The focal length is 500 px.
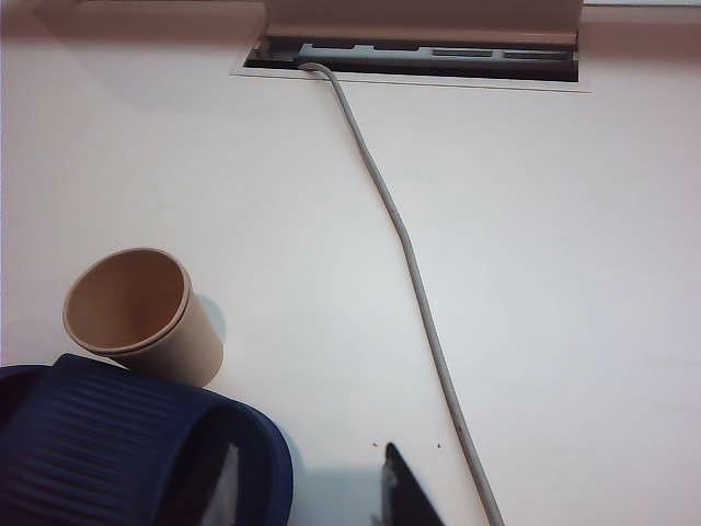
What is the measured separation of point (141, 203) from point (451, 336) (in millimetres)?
325

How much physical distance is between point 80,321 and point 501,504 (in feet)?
0.925

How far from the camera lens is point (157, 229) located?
1.531ft

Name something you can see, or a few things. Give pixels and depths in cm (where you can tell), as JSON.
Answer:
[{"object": "grey cable", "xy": [411, 264]}, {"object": "tan paper cup", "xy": [144, 312], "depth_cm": 35.8}]

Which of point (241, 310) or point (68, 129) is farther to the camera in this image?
point (68, 129)

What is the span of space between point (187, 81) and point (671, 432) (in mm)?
583

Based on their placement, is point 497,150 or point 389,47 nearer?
point 497,150

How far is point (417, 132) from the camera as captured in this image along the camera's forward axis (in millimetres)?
500

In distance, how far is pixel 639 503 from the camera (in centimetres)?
29.8

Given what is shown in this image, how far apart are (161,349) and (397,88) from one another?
1.243 ft

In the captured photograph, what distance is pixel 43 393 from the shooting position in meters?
0.262

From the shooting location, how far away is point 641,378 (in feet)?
1.115

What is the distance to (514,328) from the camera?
37.0 cm

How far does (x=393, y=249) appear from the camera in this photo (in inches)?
16.66

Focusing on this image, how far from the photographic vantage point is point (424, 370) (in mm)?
360

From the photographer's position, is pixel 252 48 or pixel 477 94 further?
pixel 252 48

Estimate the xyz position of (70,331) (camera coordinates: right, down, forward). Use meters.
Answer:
(-0.168, 0.041, 0.295)

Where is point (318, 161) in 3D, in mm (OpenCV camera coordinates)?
(-38, -99, 493)
